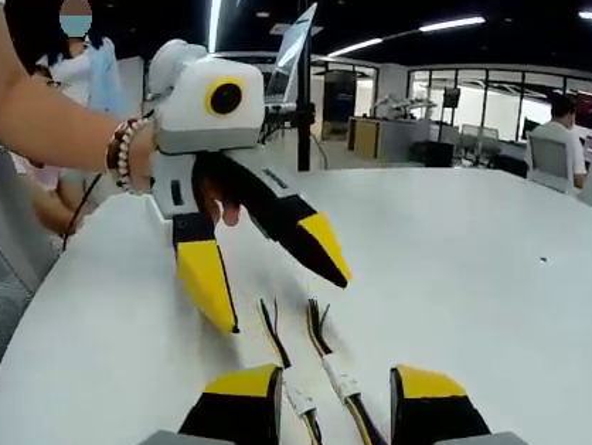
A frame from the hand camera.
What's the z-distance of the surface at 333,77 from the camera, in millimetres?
5357 mm from the camera.

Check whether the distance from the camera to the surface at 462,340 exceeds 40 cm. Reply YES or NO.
NO

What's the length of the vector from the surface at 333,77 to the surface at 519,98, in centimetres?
approx 369.1 cm

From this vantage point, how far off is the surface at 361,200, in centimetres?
It's about 48.4 cm away.

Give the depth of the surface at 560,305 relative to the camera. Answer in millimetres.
About 198 mm from the camera.

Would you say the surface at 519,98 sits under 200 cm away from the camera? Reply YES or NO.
NO

